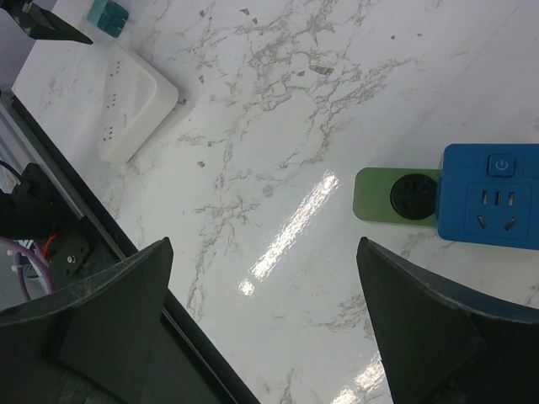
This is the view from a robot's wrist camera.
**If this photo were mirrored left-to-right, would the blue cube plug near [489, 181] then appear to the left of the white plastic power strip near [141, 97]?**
yes

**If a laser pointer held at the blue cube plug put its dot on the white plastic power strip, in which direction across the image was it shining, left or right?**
left

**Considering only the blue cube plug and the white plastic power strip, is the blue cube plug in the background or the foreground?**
the foreground

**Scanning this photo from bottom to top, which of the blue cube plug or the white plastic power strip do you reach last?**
the white plastic power strip

